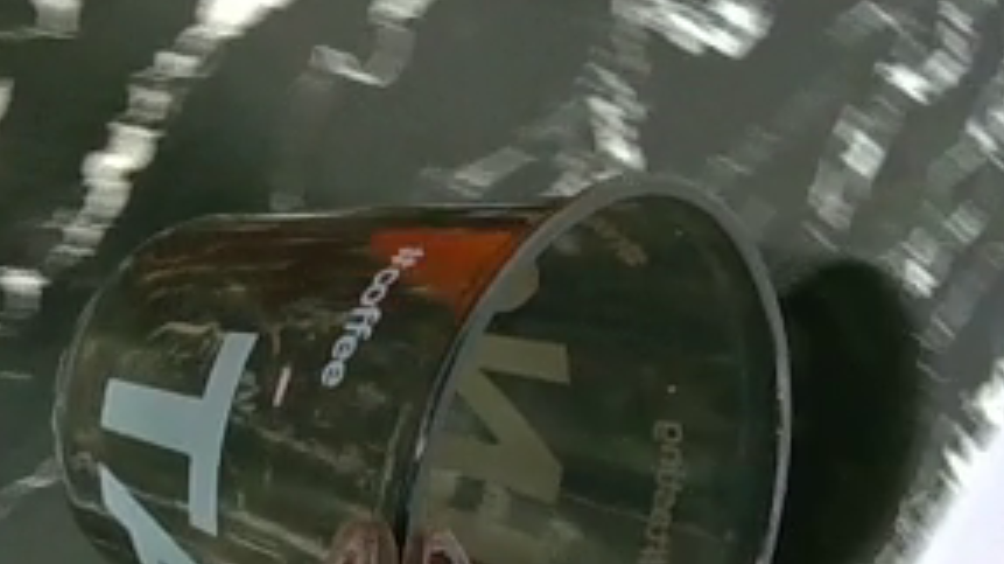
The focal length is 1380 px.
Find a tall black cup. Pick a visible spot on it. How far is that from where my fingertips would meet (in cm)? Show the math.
Where the fingertips would meet: pixel (396, 548), depth: about 14.9 cm
Tall black cup: pixel (550, 380), depth: about 22.7 cm
Ahead = object depth - fingertip depth = 22.7 - 14.9 = 7.8 cm
Right of the fingertips: about 2.5 cm
Down from the fingertips: about -1.8 cm
Straight-line distance = sqrt(ahead^2 + right^2 + down^2) = sqrt(7.8^2 + 2.5^2 + (-1.8)^2) = 8.4 cm
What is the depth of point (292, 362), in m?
0.172
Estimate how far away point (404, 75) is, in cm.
40.9
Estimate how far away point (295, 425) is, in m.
0.166
